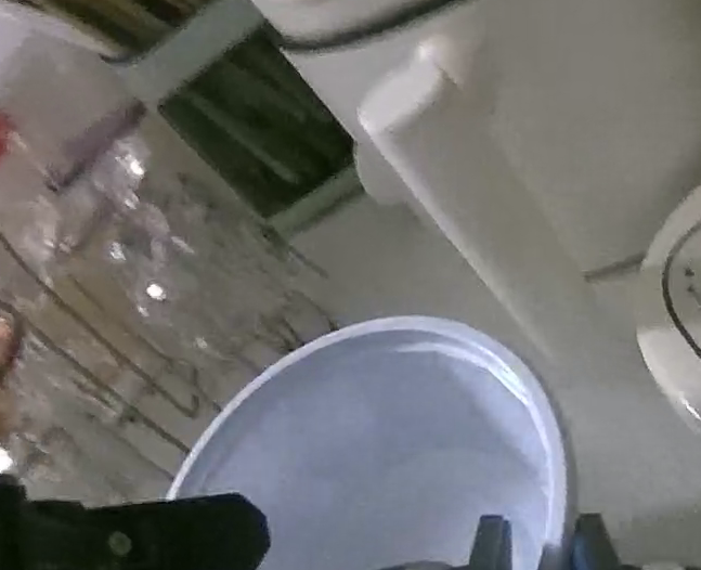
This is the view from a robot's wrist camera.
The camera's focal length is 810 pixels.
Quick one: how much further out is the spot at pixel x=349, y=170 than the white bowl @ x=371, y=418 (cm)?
Roughly 23.6cm
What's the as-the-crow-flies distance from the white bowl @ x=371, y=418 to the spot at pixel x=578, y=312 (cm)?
Roughly 7.8cm
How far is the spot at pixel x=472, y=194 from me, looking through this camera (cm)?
Roughly 20.8cm
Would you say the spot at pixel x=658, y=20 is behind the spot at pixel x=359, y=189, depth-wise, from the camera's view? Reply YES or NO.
NO
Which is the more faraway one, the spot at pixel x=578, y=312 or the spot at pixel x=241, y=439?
The spot at pixel x=578, y=312
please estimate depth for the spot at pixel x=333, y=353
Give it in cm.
Roughly 20.3cm
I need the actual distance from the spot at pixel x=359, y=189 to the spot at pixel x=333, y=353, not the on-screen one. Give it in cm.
Roughly 25.7cm
